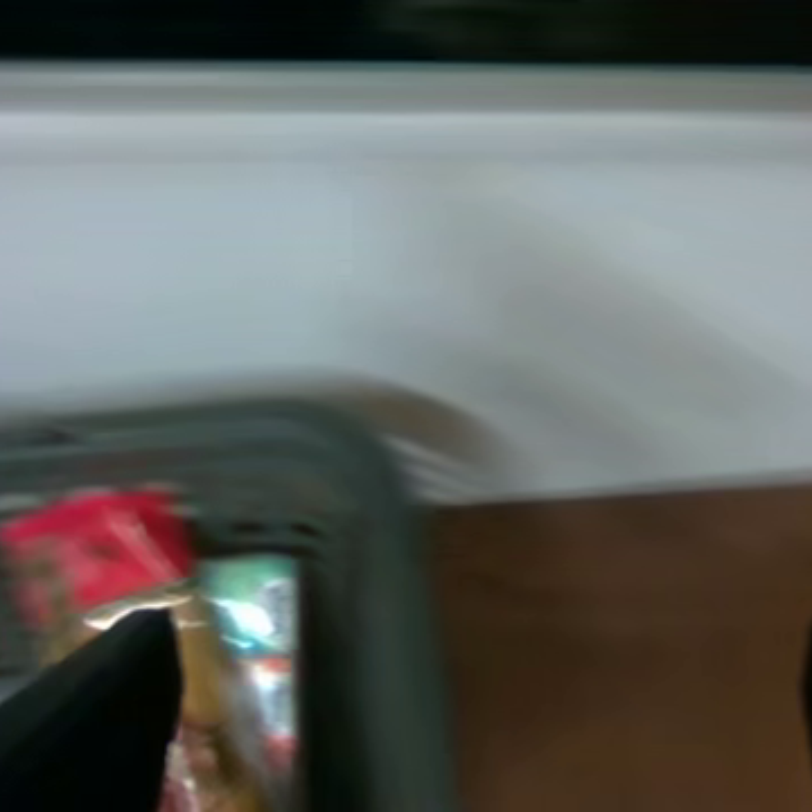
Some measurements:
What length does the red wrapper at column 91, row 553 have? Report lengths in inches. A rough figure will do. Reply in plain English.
The maximum extent of the red wrapper at column 91, row 553 is roughly 3 inches.
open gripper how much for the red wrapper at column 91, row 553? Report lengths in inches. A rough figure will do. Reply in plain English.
A gripper closing on the red wrapper at column 91, row 553 needs an opening of about 2 inches.
